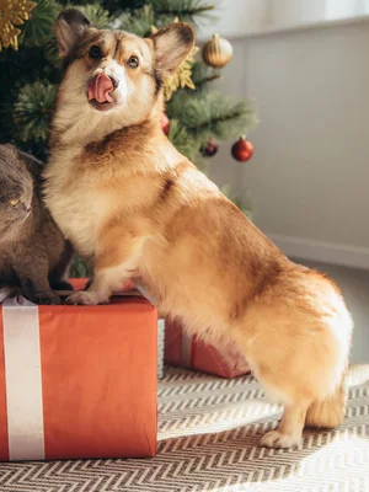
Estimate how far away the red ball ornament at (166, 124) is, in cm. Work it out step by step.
Edge pixels: (165, 114), (165, 135)
Real size ~ 5.2 cm
Size in pixels = 135 - 114 = 21 px
Focal length ~ 690 px
Depth = focal length * real size / size in pixels = 690 * 5.2 / 21 = 170.9 cm
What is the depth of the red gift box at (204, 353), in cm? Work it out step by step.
Edge pixels: (165, 319), (246, 374)
Real size ~ 26.5 cm
Size in pixels = sqrt((246 - 165)**2 + (374 - 319)**2) = 98 px
Depth = focal length * real size / size in pixels = 690 * 26.5 / 98 = 186.6 cm
